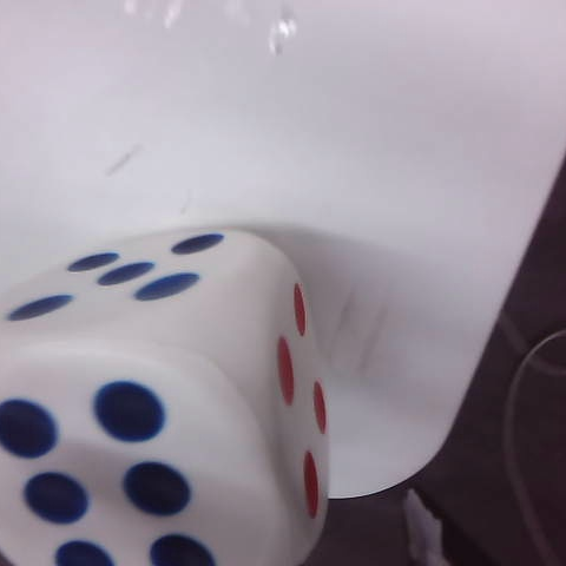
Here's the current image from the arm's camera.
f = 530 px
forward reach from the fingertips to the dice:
16 mm
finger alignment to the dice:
12 mm to the left / 4 mm up
